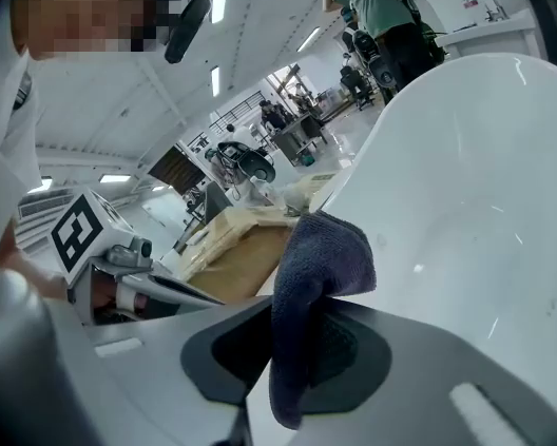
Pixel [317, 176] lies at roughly 82 cm from the camera.
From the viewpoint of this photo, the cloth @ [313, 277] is 8 cm away.
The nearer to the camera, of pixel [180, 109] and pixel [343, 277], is pixel [343, 277].
